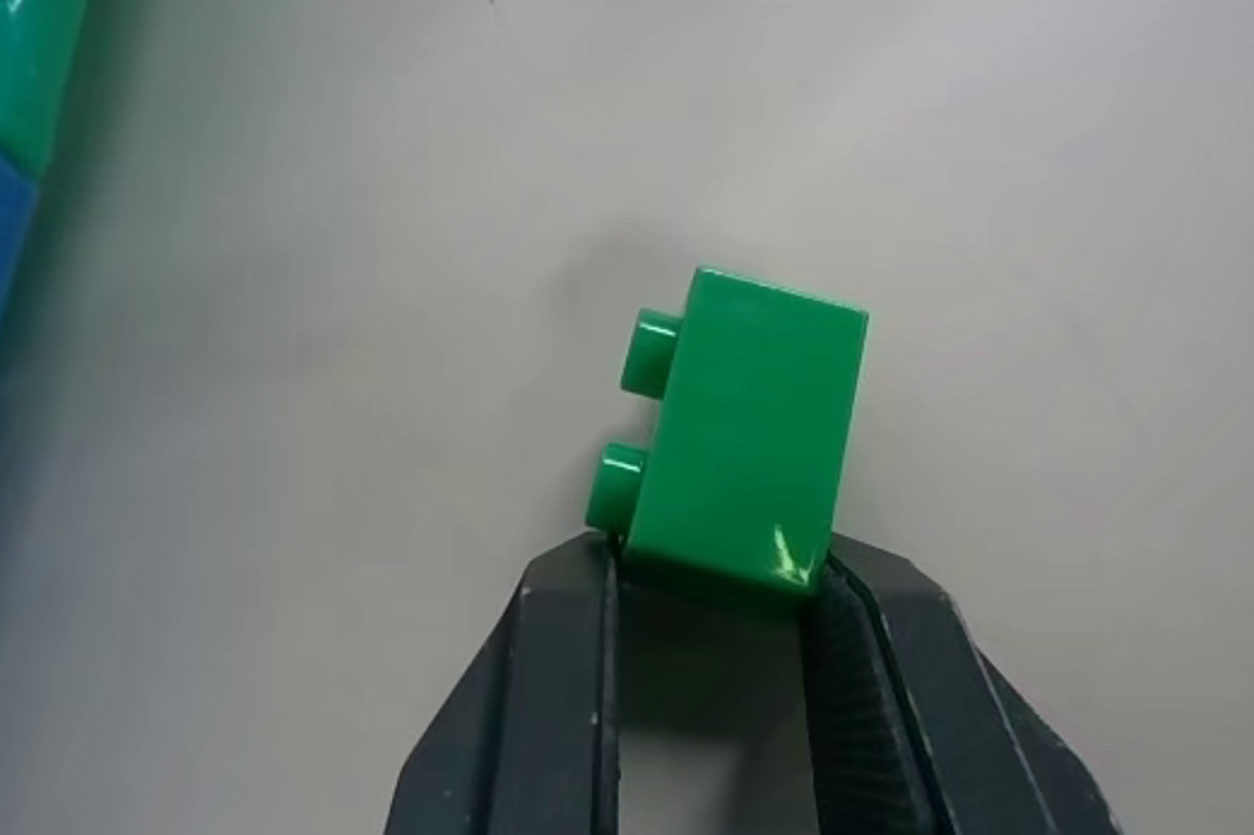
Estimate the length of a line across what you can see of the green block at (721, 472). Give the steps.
Real size: about 3.0 cm
Edge pixels: (695, 575), (770, 286)
Size in the image = sqrt((770 - 695)^2 + (575 - 286)^2) = 299 px
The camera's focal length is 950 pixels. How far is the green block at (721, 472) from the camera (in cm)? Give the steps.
Depth = focal length * real size / size in the image = 950 * 3.0 / 299 = 9.5 cm
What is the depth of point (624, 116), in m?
0.13
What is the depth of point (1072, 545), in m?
0.10
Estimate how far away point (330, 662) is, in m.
0.11
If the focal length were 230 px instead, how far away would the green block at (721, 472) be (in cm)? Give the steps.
Depth = focal length * real size / size in the image = 230 * 3.0 / 299 = 2.3 cm
